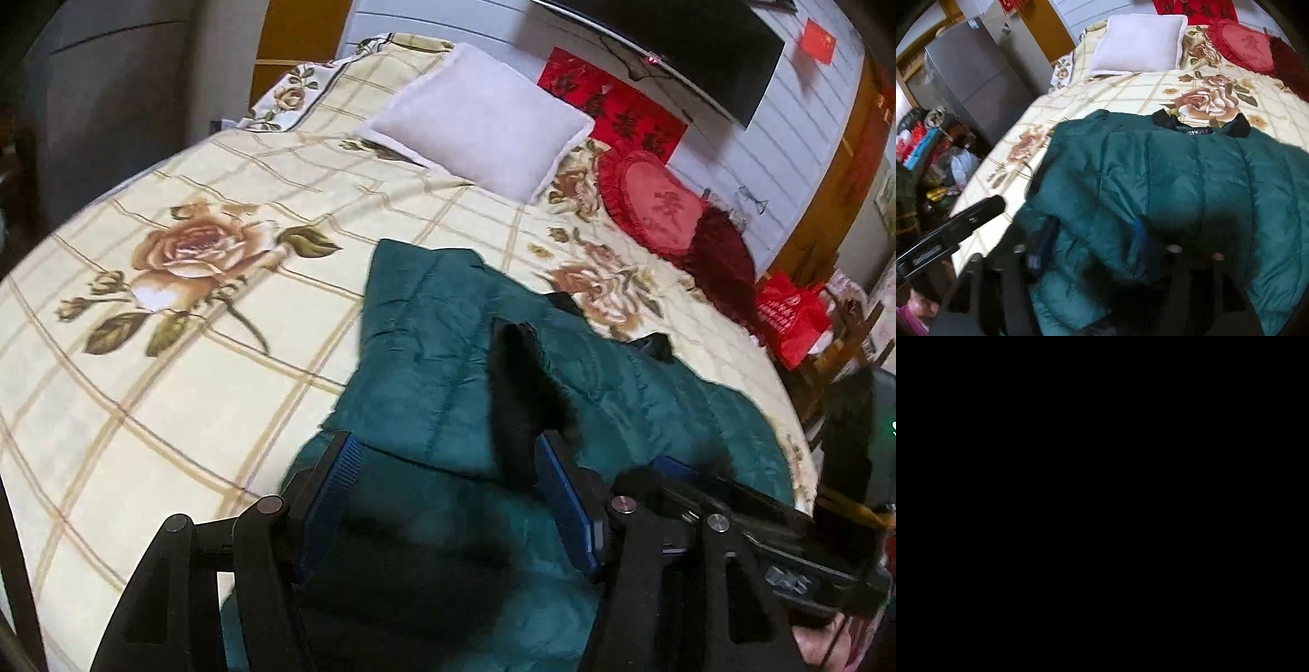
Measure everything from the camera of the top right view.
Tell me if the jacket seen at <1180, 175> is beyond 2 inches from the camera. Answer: Yes
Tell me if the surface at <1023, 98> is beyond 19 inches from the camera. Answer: Yes
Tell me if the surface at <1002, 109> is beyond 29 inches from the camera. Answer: Yes
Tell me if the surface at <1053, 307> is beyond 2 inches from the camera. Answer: Yes
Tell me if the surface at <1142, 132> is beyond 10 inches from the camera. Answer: No
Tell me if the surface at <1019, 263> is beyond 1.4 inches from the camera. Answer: Yes
